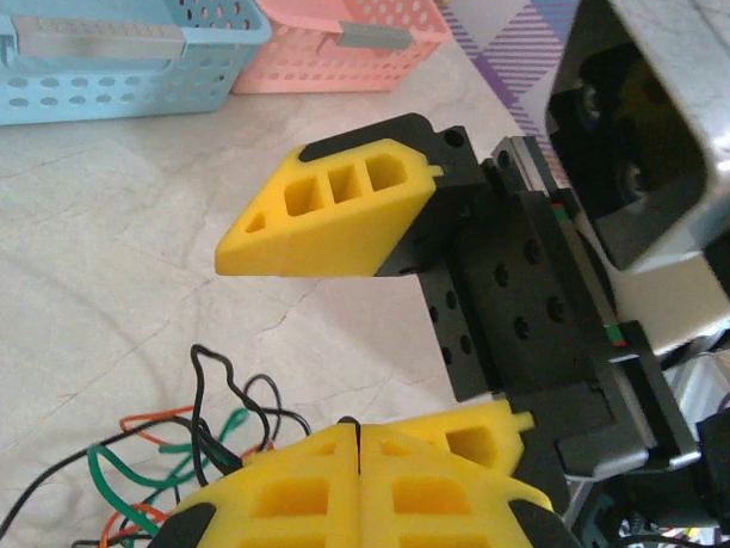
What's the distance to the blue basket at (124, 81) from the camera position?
Close to 272 millimeters.
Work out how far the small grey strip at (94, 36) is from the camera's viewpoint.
I'd say 223 millimeters.
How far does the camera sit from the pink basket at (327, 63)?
It's about 380 millimeters away.
